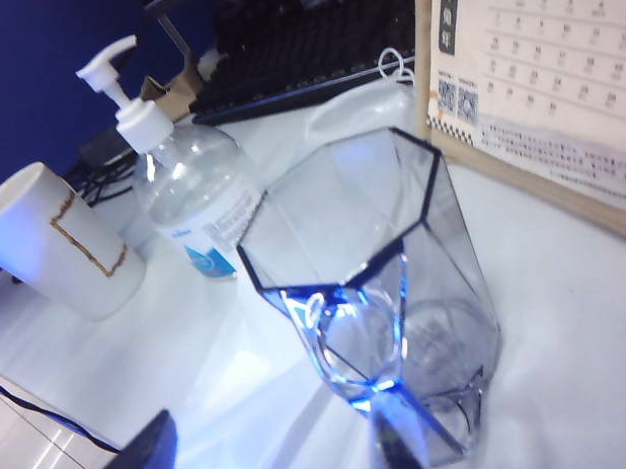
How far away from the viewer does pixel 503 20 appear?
21.7 cm

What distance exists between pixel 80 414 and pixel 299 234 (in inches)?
9.41

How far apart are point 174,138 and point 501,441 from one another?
24.9cm

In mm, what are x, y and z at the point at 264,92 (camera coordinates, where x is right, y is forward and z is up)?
(-53, 512, 157)

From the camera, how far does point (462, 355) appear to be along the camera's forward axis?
0.175 meters

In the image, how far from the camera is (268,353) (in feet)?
0.890

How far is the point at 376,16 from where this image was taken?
1.410 feet

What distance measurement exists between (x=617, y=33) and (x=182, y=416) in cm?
28.0

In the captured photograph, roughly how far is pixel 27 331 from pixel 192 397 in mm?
277

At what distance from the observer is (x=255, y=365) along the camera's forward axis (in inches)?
10.63

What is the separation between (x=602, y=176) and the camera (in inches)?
7.63

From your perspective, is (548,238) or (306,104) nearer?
(548,238)

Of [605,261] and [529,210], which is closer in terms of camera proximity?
[605,261]

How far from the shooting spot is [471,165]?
0.936ft

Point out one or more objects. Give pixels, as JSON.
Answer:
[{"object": "transparent plastic cup", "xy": [390, 288]}]

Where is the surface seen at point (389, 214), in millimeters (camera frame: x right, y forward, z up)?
(35, 207, 9)

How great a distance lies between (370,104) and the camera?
0.357 meters
